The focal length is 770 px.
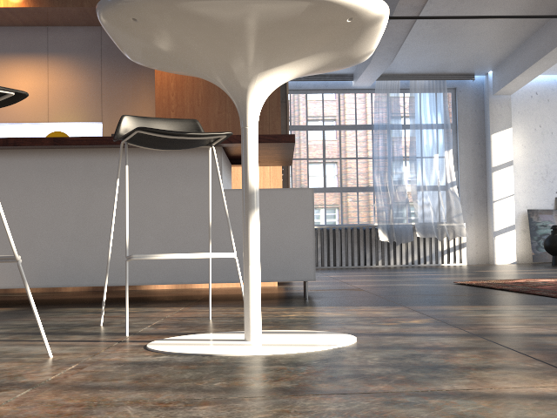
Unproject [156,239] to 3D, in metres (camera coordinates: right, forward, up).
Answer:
(-0.71, 4.55, -0.18)

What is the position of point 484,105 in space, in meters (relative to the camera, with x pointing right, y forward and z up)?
(4.36, 16.12, 2.19)

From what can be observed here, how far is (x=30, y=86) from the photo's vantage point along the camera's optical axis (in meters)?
7.30

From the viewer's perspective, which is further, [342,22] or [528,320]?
[528,320]

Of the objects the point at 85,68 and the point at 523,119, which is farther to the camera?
the point at 523,119

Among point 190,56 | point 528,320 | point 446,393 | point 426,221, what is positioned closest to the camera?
point 446,393

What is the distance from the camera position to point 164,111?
6.72 metres

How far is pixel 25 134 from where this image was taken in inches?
296

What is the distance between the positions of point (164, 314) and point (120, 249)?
1070 mm

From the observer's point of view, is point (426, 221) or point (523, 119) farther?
point (523, 119)

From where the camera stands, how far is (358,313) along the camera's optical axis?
3.36m

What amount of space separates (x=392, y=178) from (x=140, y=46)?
45.4 feet

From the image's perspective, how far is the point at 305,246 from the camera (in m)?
4.55

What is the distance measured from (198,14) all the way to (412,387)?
1.13 m

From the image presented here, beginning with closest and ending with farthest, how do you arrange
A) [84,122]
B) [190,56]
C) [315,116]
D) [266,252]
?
[190,56], [266,252], [84,122], [315,116]

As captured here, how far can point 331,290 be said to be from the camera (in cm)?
563

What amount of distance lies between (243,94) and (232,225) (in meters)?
2.29

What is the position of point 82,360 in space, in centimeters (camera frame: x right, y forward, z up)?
(-50, 201, -39)

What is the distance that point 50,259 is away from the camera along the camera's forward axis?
455 centimetres

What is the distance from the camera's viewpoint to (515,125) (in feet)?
52.8

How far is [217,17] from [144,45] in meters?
0.32

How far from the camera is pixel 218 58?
2.22 meters

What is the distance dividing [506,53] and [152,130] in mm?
12729
